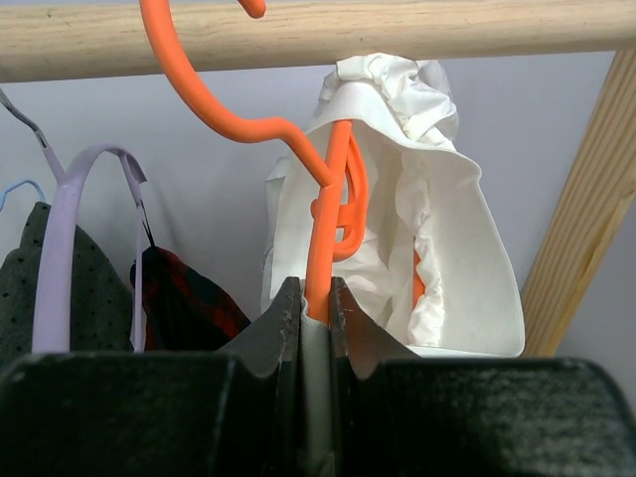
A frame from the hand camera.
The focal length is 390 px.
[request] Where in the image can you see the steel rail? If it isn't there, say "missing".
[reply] missing
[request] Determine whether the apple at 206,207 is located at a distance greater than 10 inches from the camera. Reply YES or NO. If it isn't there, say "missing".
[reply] missing
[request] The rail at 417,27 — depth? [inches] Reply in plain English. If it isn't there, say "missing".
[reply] 7.3 inches from the camera.
